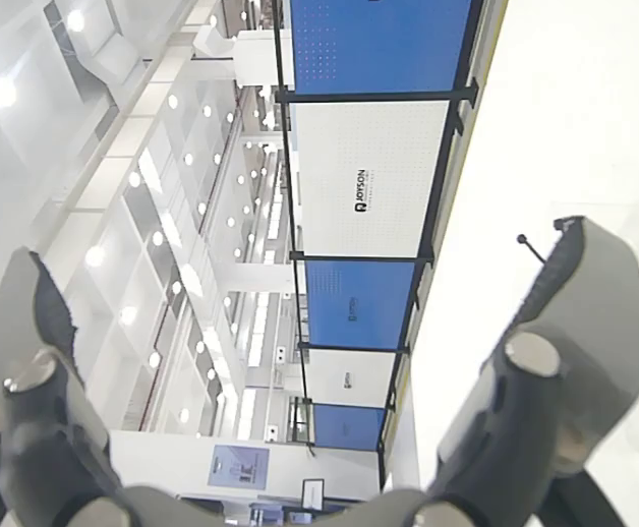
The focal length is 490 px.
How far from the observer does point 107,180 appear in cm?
461.3

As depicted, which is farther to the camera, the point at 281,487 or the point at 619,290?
the point at 281,487

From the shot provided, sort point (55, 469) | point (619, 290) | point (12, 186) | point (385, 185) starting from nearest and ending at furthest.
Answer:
point (55, 469) < point (619, 290) < point (385, 185) < point (12, 186)

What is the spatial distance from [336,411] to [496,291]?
505.8 centimetres

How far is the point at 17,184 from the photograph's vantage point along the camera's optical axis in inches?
152.37

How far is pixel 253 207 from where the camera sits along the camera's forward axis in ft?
20.669

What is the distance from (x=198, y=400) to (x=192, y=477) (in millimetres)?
1437

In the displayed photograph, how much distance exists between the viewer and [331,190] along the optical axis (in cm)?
310.7

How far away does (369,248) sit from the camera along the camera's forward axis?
3.528 meters

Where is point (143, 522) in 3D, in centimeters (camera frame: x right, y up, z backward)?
(-2.3, -3.4, -6.2)

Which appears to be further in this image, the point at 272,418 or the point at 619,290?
the point at 272,418

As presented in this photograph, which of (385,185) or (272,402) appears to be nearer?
(385,185)

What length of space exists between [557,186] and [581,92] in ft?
0.210

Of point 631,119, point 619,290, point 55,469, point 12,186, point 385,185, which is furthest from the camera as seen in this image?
point 12,186

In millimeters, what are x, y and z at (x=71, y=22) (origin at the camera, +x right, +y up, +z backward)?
(-2391, 2362, -4084)

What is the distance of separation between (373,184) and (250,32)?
376.1cm

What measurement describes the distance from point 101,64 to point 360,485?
534.1 centimetres

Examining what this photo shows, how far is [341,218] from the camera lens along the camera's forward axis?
10.832 ft

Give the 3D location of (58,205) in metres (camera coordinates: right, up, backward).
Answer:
(-2.618, 0.616, -4.397)

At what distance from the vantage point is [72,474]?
0.069 meters

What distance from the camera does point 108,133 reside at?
4.801 metres

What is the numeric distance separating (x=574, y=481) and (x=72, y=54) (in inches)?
209.90

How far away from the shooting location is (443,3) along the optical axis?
7.039 ft
